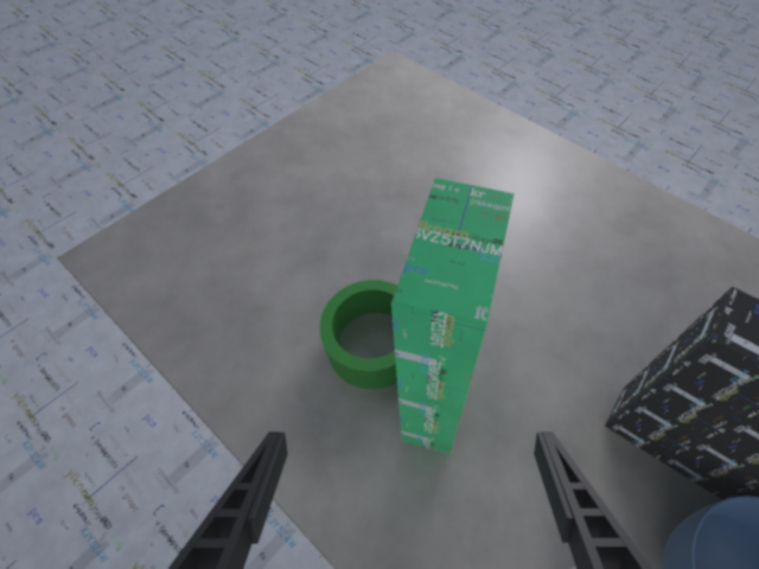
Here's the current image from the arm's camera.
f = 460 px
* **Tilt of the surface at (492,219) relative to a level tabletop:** 0°
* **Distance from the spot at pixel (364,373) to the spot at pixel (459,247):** 22.7 centimetres
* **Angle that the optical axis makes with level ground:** 57°
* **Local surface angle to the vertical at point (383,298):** 1°
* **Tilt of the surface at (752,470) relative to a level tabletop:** 90°
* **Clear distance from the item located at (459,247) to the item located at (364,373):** 0.6 centimetres
